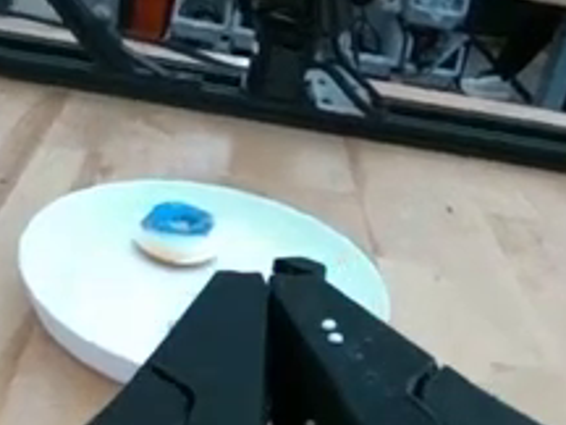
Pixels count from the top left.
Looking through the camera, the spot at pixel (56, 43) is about 729 mm away.
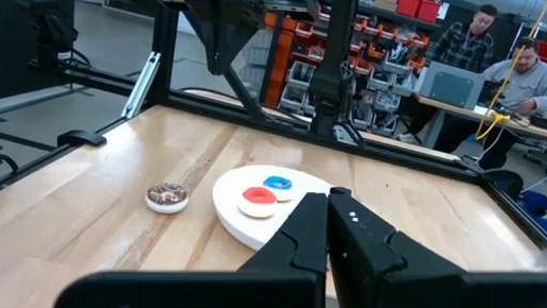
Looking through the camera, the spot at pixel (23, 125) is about 2134 mm away.
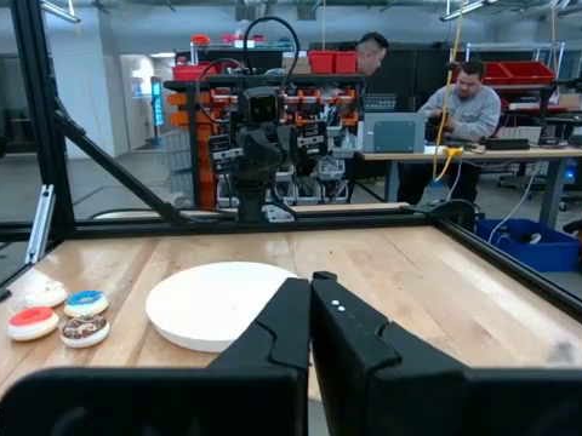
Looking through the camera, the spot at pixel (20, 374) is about 352 mm away.
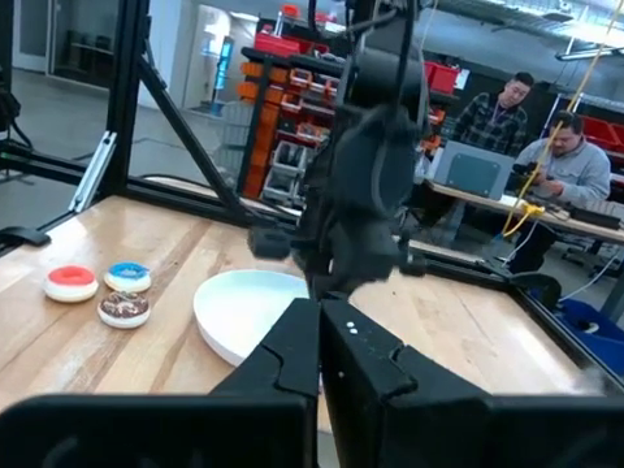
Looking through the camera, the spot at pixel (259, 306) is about 476 mm away.
